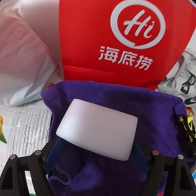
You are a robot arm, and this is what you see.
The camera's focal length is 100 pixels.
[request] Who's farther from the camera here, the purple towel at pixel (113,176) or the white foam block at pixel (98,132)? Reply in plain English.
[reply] I think the purple towel.
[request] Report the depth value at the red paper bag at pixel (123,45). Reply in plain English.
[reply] The red paper bag at pixel (123,45) sits about 4.7 inches away.
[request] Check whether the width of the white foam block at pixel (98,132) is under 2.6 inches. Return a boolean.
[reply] true
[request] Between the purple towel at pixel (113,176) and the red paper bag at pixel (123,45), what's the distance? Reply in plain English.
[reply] I get 8.0 inches.
